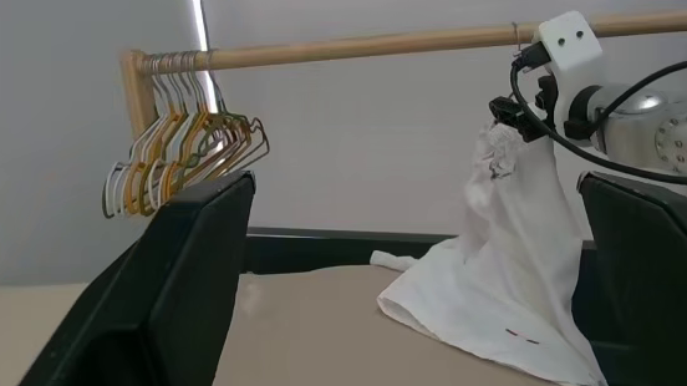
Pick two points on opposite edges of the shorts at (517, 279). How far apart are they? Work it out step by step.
Physical size ≈ 19.0 cm
Opposite edges: (480, 356), (562, 190)
Size in pixels = √((562 − 480)² + (356 − 190)²) = 185 px
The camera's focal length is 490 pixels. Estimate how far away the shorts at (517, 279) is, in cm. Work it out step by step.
Distance from the camera = focal length × physical size ÷ size in pixels = 490 × 19.0 ÷ 185 = 50.3 cm
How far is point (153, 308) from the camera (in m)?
0.06
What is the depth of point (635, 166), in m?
0.35
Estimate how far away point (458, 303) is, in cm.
56.4
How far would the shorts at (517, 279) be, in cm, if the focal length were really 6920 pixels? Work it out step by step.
Distance from the camera = focal length × physical size ÷ size in pixels = 6920 × 19.0 ÷ 185 = 710.7 cm
